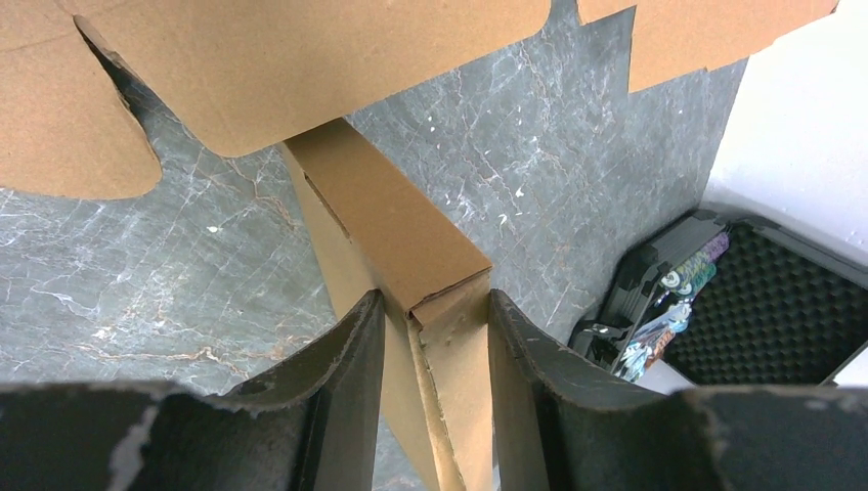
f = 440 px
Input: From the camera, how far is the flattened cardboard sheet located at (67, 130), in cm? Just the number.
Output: 13.8
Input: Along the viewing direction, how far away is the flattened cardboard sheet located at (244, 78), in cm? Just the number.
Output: 15.6
